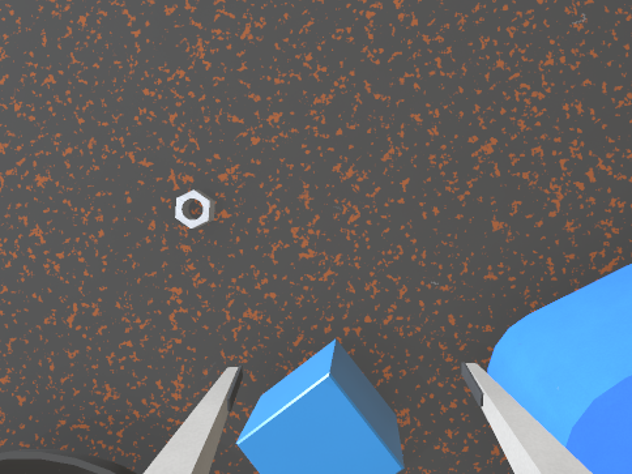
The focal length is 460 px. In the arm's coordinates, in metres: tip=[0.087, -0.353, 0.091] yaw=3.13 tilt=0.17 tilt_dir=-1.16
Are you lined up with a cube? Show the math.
Cube: pixel (323, 422)
Spot straight below the gripper: (355, 321)
Error right in the image: about -0.012 m
Error up in the image: about -0.027 m
Image right, in the arm's axes = (cos(yaw), sin(yaw)) = (cos(3.13), sin(3.13)) = (-1.000, 0.012)
Image up, in the arm's axes = (-sin(yaw), cos(yaw)) = (-0.012, -1.000)
Move = error right * image right + error up * image up = -0.012 * (-1.000, 0.012) + (-0.027) * (-0.012, -1.000) = (0.012, 0.027) m
New position = tip + move = (0.087, -0.353) + (0.012, 0.027) = (0.099, -0.326) m
Distance to move = sqrt(0.012^2 + 0.027^2) = 0.030 m
Lined up (within 0.02 m)? 0.030 >= 0.02, so no
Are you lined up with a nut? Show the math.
Nut: pixel (184, 205)
Spot straight below the gripper: (355, 321)
Error right in the image: about -0.081 m
Error up in the image: about 0.057 m
Image right, in the arm's axes = (cos(yaw), sin(yaw)) = (cos(3.13), sin(3.13)) = (-1.000, 0.012)
Image up, in the arm's axes = (-sin(yaw), cos(yaw)) = (-0.012, -1.000)
Move = error right * image right + error up * image up = -0.081 * (-1.000, 0.012) + 0.057 * (-0.012, -1.000) = (0.080, -0.058) m
New position = tip + move = (0.087, -0.353) + (0.080, -0.058) = (0.167, -0.411) m
Distance to move = sqrt(0.080^2 + (-0.058)^2) = 0.099 m
Lined up (within 0.02 m)? 0.099 >= 0.02, so no
